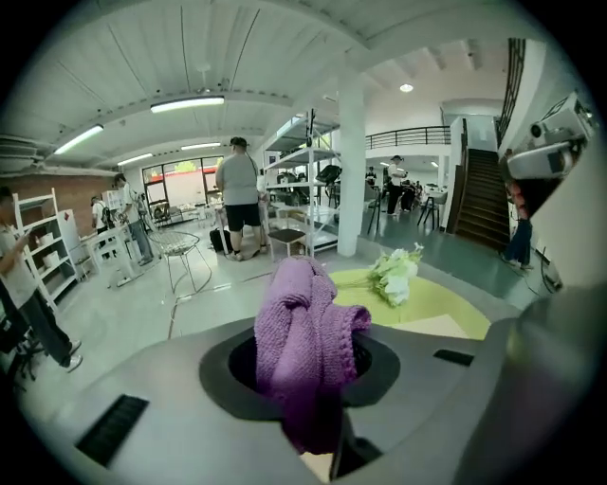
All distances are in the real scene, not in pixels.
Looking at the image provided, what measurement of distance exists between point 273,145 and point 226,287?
8.600 feet

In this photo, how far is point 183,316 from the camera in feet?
3.313

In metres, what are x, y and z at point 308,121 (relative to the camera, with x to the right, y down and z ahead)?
(0.093, -1.364, 1.323)

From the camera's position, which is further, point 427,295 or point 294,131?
point 294,131

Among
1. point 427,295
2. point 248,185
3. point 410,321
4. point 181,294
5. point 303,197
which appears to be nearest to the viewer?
point 410,321

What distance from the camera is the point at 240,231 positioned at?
6.223 ft

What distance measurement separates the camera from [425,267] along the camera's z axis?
1.186m

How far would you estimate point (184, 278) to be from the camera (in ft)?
5.039

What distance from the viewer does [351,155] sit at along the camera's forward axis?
1536 mm

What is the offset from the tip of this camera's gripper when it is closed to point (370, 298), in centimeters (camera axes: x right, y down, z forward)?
(16.6, 8.6, 21.3)

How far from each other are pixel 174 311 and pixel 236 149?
6.396 ft

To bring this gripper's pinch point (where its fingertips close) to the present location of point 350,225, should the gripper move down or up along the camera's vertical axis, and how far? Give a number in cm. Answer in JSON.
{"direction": "up", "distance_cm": 28.6}

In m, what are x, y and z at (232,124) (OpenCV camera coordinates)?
(-1.812, -3.189, 2.984)

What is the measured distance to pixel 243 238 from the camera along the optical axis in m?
2.802

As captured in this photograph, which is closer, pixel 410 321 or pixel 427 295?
pixel 410 321

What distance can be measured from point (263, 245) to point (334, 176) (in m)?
1.420

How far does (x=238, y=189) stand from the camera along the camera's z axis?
5.485 feet

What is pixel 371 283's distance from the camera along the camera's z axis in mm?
360

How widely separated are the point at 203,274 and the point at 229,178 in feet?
4.129

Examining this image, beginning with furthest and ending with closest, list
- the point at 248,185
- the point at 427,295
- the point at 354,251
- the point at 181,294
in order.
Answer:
the point at 354,251 > the point at 248,185 > the point at 181,294 > the point at 427,295

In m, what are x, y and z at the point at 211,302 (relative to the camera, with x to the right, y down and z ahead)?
(-0.872, 0.584, 1.210)

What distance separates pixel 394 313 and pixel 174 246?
1.825 meters

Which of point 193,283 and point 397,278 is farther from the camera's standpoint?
point 193,283

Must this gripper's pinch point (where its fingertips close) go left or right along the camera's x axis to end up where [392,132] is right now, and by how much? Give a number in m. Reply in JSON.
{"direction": "right", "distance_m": 4.382}

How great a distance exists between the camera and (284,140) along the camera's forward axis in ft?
7.321

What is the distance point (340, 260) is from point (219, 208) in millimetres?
1849

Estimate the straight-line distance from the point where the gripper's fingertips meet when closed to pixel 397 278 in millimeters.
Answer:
252
